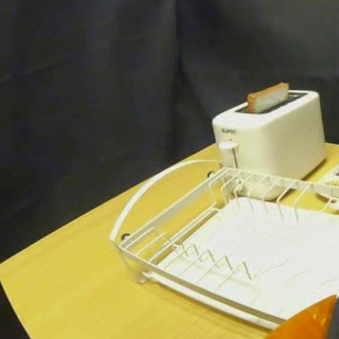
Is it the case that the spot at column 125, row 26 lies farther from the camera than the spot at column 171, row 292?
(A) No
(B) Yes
B
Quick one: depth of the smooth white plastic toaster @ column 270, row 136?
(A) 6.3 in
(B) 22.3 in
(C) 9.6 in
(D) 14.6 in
B
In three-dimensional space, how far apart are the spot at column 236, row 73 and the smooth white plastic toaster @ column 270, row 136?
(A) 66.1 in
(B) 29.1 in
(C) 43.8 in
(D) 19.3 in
D
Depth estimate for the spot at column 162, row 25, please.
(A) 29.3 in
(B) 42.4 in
B
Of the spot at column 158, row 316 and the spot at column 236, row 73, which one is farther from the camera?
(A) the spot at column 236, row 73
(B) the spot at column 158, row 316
A
